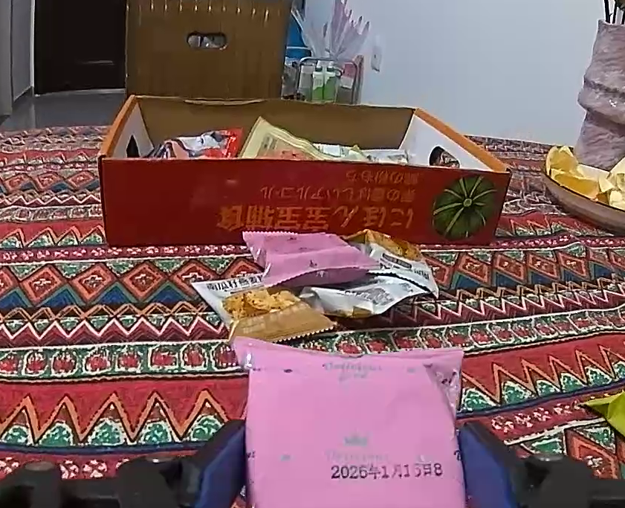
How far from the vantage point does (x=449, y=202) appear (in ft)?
1.452

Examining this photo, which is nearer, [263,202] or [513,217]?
[263,202]

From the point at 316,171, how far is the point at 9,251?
0.800 ft

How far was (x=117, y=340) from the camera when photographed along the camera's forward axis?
304 mm

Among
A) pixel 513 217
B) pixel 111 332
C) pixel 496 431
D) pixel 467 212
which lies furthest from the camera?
pixel 513 217

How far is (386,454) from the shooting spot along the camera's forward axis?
12.3 cm

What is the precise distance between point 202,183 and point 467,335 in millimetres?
211

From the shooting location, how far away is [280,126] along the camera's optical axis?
2.001ft

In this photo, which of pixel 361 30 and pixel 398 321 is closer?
pixel 398 321

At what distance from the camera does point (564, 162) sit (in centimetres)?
62.3

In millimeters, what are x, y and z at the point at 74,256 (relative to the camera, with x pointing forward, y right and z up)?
(387, -177, 1)

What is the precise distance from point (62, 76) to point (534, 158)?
4.509m

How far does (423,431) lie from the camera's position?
0.127 meters

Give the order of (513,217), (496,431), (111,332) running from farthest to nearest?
(513,217), (111,332), (496,431)

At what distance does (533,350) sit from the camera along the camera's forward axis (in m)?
0.332

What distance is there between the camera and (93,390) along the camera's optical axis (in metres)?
0.264

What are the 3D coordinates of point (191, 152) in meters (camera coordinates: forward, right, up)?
(0.485, -0.109, 0.092)

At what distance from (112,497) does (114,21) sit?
489.7 centimetres

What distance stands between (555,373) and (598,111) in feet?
1.901

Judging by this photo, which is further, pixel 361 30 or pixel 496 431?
pixel 361 30

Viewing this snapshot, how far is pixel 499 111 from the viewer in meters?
1.284

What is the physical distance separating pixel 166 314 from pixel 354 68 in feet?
6.533

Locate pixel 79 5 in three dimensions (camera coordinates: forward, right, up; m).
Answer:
(4.068, -1.983, 2.108)
